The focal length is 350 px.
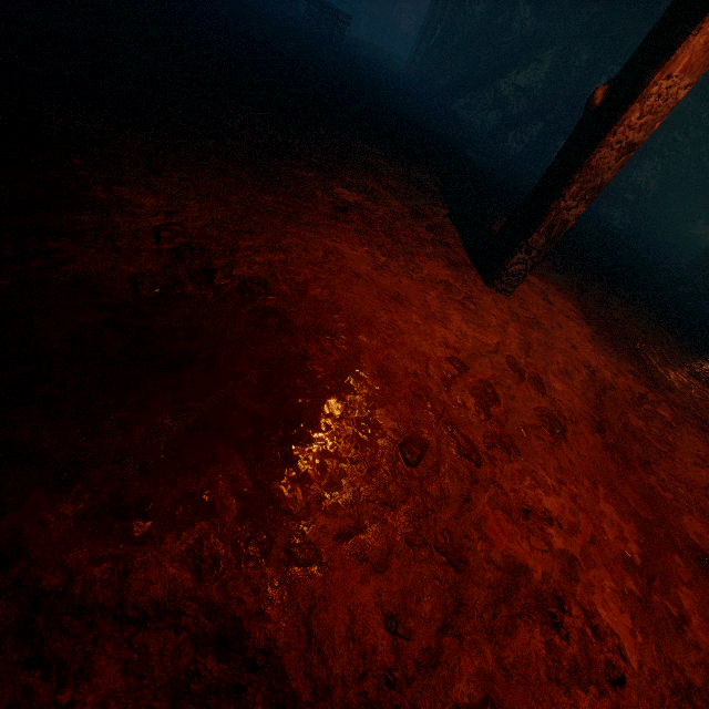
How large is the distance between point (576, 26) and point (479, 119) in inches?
104

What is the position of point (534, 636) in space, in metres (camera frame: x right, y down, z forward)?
(0.60, 0.93, 1.17)

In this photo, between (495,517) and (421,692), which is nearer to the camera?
(421,692)

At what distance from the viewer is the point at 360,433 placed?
1.41 meters

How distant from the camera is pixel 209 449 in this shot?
116 cm

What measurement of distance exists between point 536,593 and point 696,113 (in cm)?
1063

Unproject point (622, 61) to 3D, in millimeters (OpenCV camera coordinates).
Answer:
(5925, -6490, 7852)

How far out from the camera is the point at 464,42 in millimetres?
10211

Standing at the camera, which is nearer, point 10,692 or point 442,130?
point 10,692

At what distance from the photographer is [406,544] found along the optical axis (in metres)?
1.21

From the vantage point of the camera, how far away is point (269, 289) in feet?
5.53

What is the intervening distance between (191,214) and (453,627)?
7.25ft

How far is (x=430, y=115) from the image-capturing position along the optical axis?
8586 millimetres

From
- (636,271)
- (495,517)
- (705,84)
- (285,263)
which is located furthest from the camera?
(705,84)

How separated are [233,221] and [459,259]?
2.01m

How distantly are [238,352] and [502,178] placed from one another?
703 centimetres

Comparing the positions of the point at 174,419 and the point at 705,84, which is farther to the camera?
the point at 705,84

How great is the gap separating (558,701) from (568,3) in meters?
12.6

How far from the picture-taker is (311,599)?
1001 millimetres

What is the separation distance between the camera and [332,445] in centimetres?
133

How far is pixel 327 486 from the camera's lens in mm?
1228

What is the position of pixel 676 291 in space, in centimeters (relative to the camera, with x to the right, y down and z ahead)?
(563, -110, 621)

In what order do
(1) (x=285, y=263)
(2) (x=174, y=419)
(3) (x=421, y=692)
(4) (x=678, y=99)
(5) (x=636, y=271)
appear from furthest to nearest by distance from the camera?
1. (5) (x=636, y=271)
2. (4) (x=678, y=99)
3. (1) (x=285, y=263)
4. (2) (x=174, y=419)
5. (3) (x=421, y=692)
